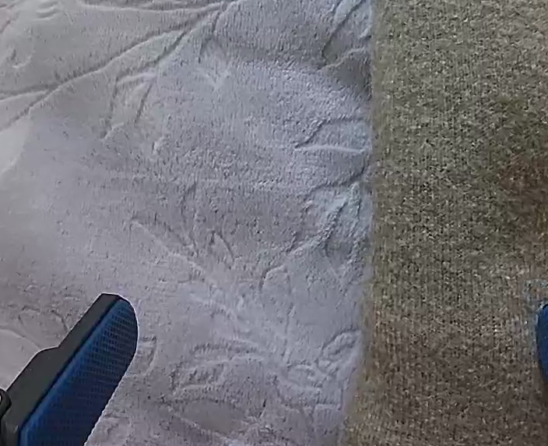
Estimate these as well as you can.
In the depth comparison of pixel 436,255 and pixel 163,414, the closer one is pixel 436,255.
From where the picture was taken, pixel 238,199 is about 21.4 centimetres away.
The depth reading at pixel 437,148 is 15.6 centimetres.
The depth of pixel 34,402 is 7.3 centimetres.
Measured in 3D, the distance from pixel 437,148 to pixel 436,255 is 3.6 centimetres.
